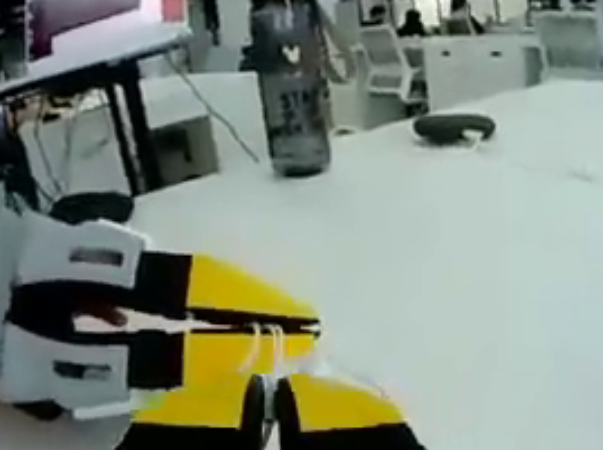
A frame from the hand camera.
camera to the desktop located at (566,267) distance pls
(in inches)
10.7
Find the depth of the dark bottle located at (290,66). (in inches)
19.0
From the camera, how far is the spot at pixel (581,406) (inches)?
6.5
What's the distance to the spot at pixel (110,233) from the camera position (inches)?
7.1
Give me the range from the camera to the spot at pixel (393,146). (in inches)
24.6
